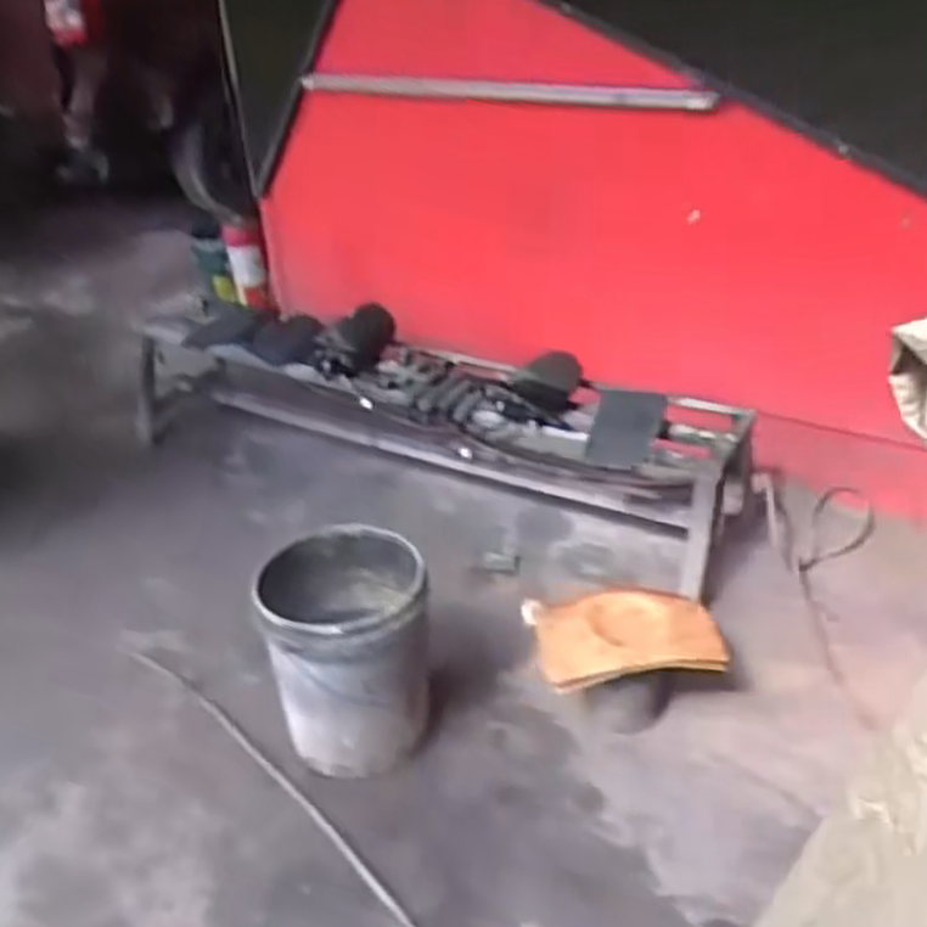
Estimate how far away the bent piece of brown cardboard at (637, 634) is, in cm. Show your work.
Endpoints: (535, 648), (717, 623)
True span: about 33.8 cm
Apparent span = sqrt((717 - 535)^2 + (648 - 623)^2) = 184 px
Focal length: about 970 px
Depth = focal length * true span / apparent span = 970 * 33.8 / 184 = 178.2 cm
